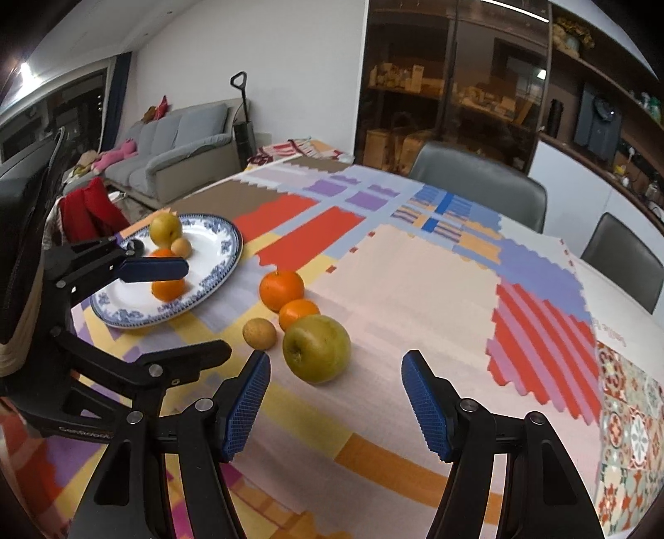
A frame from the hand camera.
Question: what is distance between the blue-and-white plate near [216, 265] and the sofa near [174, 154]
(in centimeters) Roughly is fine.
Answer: My estimate is 172 centimeters.

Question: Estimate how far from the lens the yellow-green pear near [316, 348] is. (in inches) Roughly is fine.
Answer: Close to 6 inches.

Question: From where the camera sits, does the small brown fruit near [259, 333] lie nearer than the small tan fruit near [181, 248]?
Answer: Yes.

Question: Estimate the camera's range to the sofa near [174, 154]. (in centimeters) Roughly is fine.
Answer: 135 centimeters, roughly.

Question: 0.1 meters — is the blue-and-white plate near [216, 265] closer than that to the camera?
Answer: No.

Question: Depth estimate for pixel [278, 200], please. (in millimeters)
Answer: It's about 412 millimeters away.

